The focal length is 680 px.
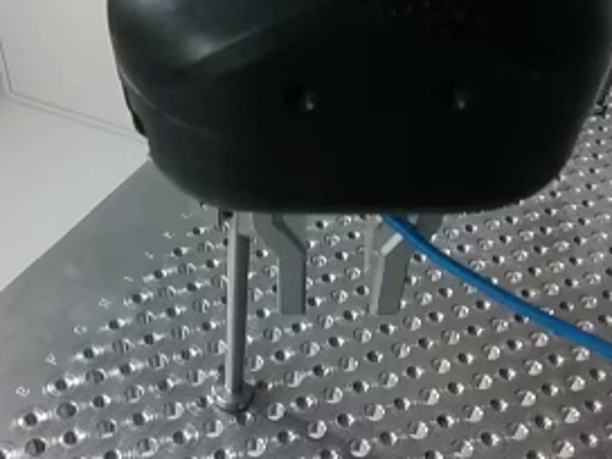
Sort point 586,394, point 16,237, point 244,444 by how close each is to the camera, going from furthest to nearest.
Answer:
point 16,237 → point 586,394 → point 244,444

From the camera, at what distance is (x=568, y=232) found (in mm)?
414

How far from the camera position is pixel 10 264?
1.294 metres

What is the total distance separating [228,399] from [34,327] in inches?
4.03

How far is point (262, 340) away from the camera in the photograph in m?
0.329

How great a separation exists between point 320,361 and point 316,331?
0.71 inches

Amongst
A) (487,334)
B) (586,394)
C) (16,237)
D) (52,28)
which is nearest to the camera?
(586,394)

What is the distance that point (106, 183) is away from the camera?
4.912 feet

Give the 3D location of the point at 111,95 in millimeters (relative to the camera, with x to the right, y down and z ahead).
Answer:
(-442, -304, 1554)

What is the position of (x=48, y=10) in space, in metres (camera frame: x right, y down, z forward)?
(-0.555, -0.472, 1.481)

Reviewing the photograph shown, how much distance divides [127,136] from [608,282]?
4.585 feet

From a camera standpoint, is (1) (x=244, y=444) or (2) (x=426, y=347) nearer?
(1) (x=244, y=444)

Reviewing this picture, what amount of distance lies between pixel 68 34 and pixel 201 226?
1274 mm

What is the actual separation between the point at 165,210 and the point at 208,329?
0.093 meters

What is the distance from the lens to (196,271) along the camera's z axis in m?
0.359

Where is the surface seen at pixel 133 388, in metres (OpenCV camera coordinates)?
(-0.077, 0.071, 0.302)

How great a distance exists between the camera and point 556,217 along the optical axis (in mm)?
424

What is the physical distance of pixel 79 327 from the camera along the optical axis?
0.324 metres

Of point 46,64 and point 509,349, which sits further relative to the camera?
point 46,64

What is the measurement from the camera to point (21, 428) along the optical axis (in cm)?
28.0

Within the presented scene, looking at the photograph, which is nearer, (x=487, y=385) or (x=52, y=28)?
(x=487, y=385)

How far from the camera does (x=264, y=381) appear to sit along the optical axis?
31.1 cm

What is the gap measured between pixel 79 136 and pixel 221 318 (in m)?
1.399
